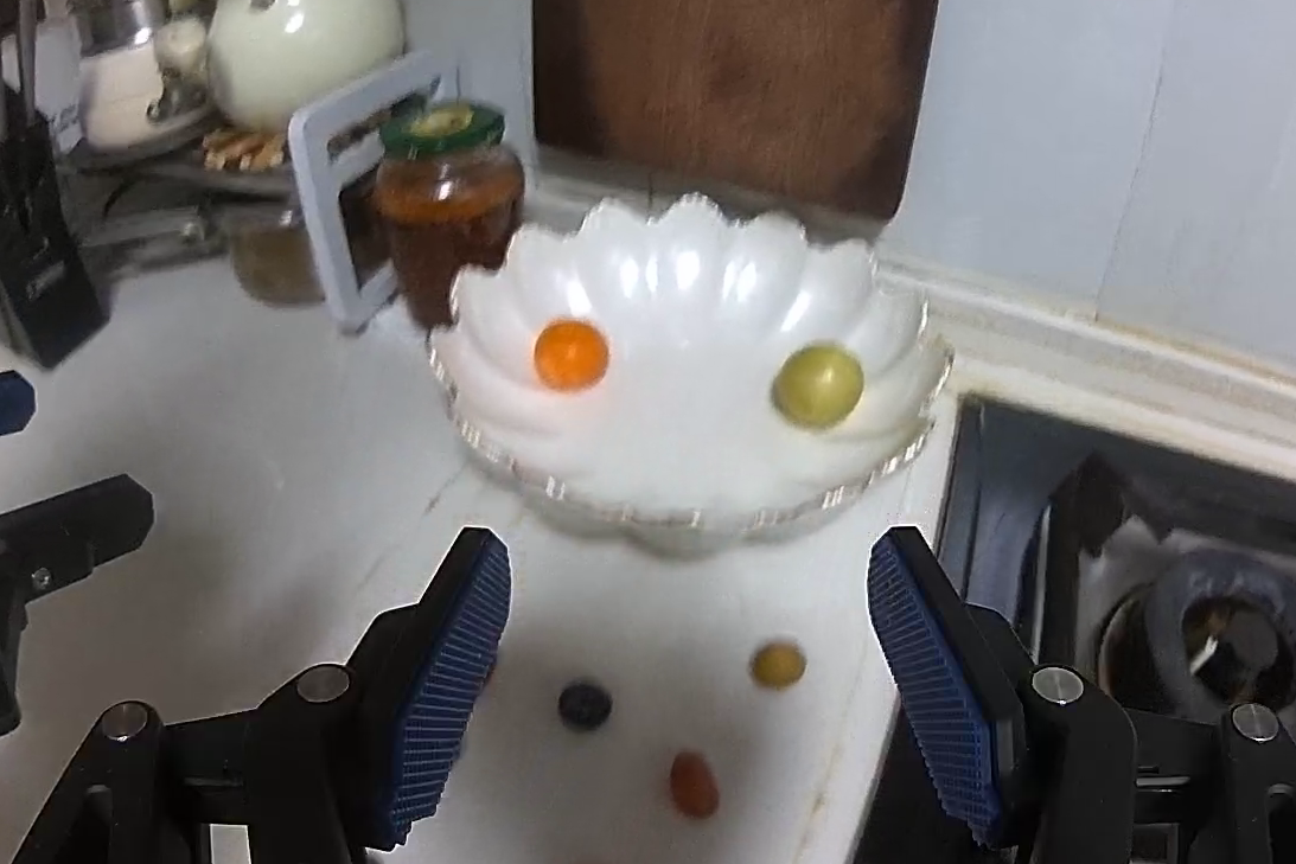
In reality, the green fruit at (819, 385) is two inches wide.
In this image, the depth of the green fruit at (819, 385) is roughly sixteen inches.
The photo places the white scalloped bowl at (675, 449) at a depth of sixteen inches.
